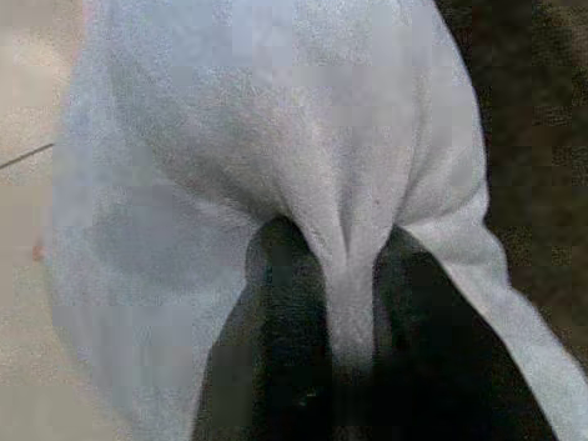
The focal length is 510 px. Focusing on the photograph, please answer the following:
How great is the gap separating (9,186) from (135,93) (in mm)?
397

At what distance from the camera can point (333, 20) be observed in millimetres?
79

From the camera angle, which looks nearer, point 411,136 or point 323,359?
point 323,359

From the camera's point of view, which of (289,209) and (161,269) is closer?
(289,209)

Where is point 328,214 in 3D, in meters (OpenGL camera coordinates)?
(0.005, 0.001, -0.075)

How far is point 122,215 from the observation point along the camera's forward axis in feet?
0.415

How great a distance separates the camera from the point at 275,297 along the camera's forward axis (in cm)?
6.6

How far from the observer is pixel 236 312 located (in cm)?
6.9

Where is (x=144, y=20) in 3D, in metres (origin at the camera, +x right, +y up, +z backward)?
(-0.027, 0.036, -0.089)

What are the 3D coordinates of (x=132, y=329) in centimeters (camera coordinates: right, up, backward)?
(-4.1, -2.7, -12.8)

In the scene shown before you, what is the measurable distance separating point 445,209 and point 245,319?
56 mm

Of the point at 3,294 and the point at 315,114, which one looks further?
the point at 3,294

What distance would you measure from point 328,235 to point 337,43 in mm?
30

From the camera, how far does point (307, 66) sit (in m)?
0.076

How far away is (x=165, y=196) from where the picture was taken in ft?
0.365

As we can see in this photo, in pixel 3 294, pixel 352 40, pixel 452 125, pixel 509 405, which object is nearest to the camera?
pixel 509 405

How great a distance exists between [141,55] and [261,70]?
27mm

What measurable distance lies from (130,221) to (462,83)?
8.4 cm

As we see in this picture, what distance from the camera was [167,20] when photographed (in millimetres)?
85

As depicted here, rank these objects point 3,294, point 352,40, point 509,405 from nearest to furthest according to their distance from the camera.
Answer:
1. point 509,405
2. point 352,40
3. point 3,294

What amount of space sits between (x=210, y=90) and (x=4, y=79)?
0.461m

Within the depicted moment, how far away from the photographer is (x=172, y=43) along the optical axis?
0.276ft

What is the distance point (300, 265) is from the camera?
0.225 feet
